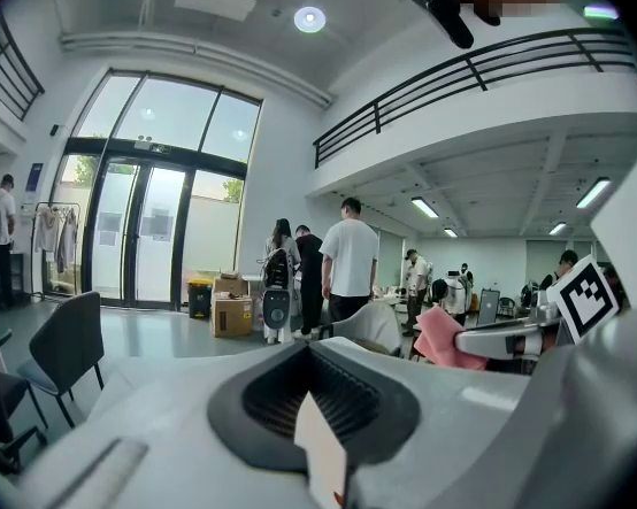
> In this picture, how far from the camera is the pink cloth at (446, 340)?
About 19 centimeters
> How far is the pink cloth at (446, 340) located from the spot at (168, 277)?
About 312 centimeters
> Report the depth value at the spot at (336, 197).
About 369 centimeters
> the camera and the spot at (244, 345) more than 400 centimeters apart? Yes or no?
No
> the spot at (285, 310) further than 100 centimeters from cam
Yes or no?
Yes
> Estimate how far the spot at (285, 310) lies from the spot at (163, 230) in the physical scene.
About 222 centimeters
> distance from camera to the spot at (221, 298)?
About 189 centimeters
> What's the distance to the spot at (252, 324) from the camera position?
About 204 centimeters
